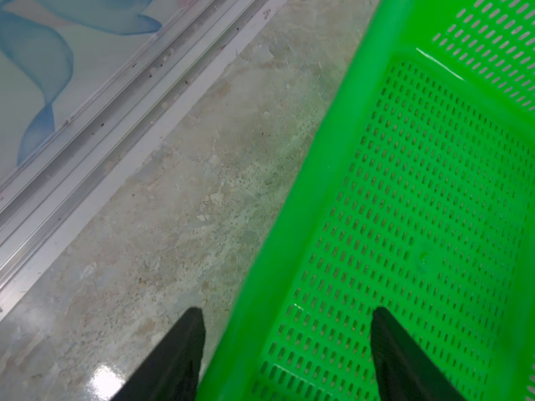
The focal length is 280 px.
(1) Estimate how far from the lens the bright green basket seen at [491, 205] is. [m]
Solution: 0.236
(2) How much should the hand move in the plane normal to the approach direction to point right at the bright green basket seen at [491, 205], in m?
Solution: 0.171 right; 0.051 down
